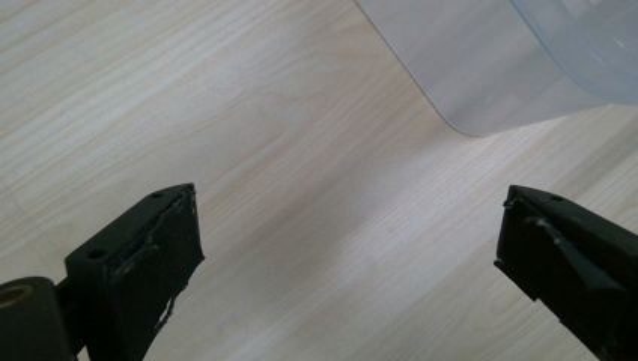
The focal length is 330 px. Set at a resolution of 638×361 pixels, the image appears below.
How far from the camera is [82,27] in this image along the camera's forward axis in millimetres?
181

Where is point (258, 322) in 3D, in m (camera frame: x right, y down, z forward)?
(-0.034, 0.079, 0.181)

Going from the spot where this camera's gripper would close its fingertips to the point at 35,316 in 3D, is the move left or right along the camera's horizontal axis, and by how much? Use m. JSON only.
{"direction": "left", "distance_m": 0.057}

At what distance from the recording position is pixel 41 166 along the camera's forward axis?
17.6 centimetres

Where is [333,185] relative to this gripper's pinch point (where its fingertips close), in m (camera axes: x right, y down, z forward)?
(-0.002, -0.005, 0.074)

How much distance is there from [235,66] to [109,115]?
7.5 cm

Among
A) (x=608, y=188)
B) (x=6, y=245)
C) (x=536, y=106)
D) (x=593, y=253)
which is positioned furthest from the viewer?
(x=608, y=188)

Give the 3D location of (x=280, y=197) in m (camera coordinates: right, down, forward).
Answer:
(-0.022, 0.010, 0.185)

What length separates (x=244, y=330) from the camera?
180 mm

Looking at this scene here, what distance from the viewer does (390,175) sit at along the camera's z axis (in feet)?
0.63

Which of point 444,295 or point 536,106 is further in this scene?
point 444,295

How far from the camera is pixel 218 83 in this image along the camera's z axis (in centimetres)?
18.5

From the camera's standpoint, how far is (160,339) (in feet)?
0.58

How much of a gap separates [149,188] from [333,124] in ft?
0.36

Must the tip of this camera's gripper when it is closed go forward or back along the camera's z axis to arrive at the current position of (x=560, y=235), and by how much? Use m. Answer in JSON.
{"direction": "back", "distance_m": 0.041}

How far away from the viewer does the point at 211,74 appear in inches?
7.30

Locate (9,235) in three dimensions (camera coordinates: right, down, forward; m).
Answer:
(-0.165, 0.029, 0.173)

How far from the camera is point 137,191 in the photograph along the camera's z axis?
17.9 cm

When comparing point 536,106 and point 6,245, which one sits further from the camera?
point 6,245

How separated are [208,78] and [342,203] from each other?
0.342 feet

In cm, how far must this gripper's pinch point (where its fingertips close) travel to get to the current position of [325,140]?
8.1

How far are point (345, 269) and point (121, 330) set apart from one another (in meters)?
0.14

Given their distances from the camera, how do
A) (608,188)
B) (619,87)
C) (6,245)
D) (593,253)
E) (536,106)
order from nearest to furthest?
(593,253) < (619,87) < (536,106) < (6,245) < (608,188)

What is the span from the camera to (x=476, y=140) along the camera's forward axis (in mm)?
196

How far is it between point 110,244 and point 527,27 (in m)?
0.14

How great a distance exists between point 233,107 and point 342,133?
0.06 m

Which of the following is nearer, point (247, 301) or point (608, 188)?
point (247, 301)
